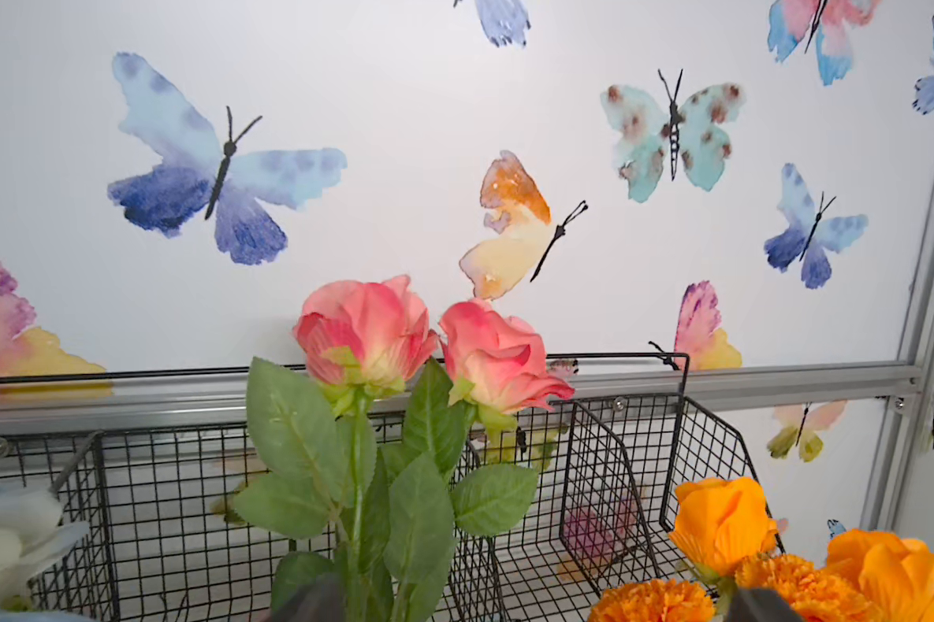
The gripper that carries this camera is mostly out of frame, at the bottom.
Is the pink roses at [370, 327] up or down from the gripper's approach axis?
You'd move down.
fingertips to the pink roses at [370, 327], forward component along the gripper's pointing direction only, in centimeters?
17.9 cm or so.
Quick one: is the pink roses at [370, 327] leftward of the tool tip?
yes
